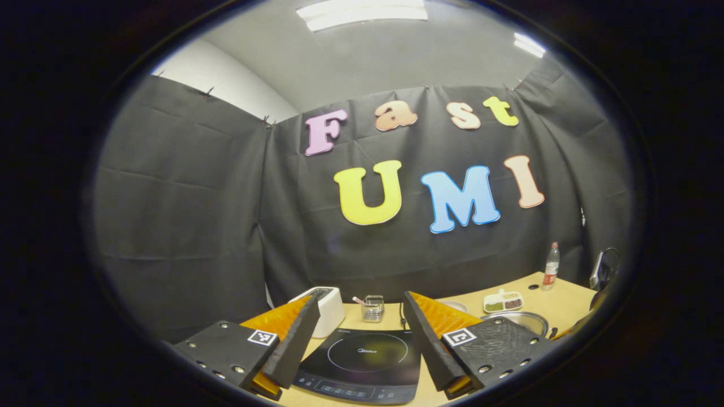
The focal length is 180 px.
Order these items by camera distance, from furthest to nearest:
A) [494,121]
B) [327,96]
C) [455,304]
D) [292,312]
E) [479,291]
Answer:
[327,96], [494,121], [479,291], [455,304], [292,312]

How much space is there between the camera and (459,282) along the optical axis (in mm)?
749

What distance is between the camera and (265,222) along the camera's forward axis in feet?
3.319

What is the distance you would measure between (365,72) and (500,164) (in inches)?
82.19

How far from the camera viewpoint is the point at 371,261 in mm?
866

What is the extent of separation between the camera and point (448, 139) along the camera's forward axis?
2.801 ft

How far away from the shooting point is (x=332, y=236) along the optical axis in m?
0.922

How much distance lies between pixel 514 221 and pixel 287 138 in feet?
5.109

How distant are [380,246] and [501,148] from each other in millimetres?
941

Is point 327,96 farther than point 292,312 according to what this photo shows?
Yes

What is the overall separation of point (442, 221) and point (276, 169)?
3.442 feet

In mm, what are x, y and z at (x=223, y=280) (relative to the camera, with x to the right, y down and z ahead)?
(-729, 440, 670)

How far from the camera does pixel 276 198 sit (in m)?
1.021

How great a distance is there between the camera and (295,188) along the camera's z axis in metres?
1.020

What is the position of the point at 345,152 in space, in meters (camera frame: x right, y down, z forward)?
(-0.095, -0.360, 0.995)

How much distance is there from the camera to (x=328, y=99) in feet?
7.259

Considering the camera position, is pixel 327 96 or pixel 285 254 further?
pixel 327 96

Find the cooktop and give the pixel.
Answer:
(362,364)
